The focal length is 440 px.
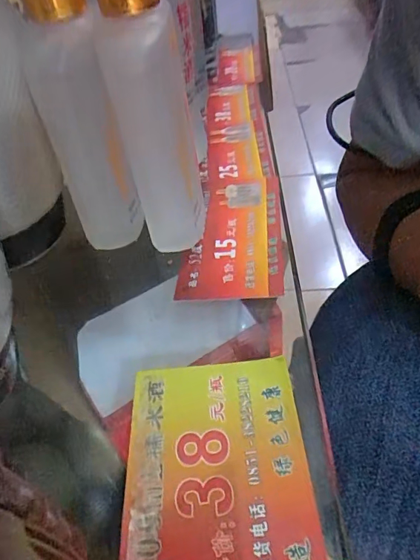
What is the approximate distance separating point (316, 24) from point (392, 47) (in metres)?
2.351

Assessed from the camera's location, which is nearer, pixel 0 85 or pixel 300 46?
pixel 0 85

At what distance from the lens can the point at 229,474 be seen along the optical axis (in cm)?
14.2

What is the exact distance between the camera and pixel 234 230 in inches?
9.16

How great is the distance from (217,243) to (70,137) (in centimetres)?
8.6

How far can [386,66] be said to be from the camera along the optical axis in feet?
0.936

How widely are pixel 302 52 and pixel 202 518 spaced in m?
2.222

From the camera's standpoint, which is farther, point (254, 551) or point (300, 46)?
point (300, 46)

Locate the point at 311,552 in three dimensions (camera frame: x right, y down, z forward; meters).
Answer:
(0.029, 0.077, 0.123)

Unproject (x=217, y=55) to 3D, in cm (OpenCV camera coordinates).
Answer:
(0.6, -20.6, 40.0)

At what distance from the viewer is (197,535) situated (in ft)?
0.428

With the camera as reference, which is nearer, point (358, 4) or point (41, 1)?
point (41, 1)

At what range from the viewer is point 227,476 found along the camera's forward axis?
142 mm

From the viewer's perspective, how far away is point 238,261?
0.214m

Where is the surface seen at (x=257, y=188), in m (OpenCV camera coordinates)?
(0.028, -0.054, 0.259)

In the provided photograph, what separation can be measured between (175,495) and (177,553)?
0.64 inches

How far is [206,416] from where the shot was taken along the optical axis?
0.158 meters

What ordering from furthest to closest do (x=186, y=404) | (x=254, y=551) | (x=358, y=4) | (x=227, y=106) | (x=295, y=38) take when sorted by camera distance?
(x=358, y=4) → (x=295, y=38) → (x=227, y=106) → (x=186, y=404) → (x=254, y=551)

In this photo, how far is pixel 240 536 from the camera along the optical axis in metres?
0.129

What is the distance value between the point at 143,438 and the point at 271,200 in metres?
0.150

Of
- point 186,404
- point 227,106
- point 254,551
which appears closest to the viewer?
point 254,551

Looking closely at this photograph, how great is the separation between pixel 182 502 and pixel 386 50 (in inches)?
11.39

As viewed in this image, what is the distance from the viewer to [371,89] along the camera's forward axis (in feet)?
0.998
